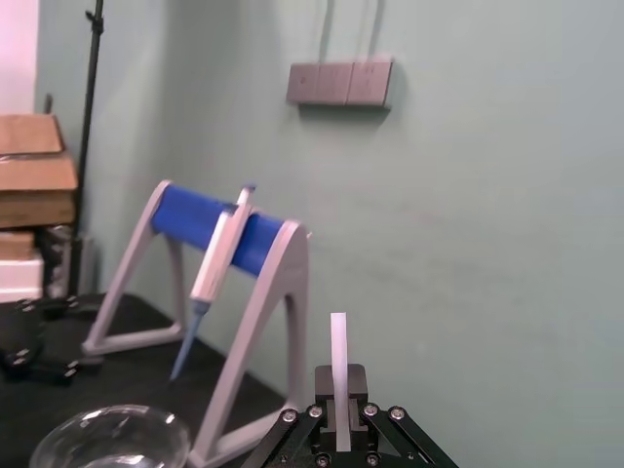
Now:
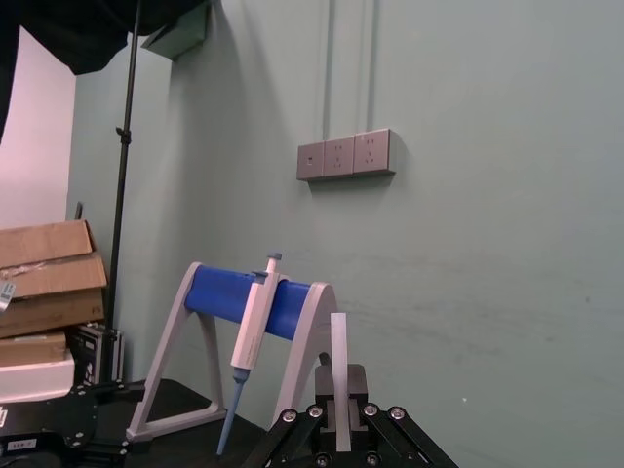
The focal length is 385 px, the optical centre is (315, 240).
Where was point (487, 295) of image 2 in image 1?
[462, 251]
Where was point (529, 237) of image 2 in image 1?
[517, 198]
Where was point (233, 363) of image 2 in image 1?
[194, 293]
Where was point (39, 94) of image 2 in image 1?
out of view
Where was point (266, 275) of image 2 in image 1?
[237, 207]
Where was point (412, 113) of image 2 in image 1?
[421, 44]
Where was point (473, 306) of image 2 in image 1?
[446, 260]
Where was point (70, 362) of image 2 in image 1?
[37, 262]
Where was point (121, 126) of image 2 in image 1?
[92, 10]
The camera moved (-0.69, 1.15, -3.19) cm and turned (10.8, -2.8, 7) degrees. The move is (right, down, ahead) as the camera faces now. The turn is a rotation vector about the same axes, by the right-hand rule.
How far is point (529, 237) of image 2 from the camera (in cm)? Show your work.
In image 1: (517, 198)
Lens distortion: small
Without the rotation = (517, 198) rotated by (-10.8, 2.8, -7) degrees = (537, 245)
Parallax in x = 537 − 529 = 8 px, too small to triangulate
Depth by eye ≈ 63.8 cm
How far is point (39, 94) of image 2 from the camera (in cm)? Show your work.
In image 1: out of view, so can't triangulate
Depth by eye ≈ 226.1 cm
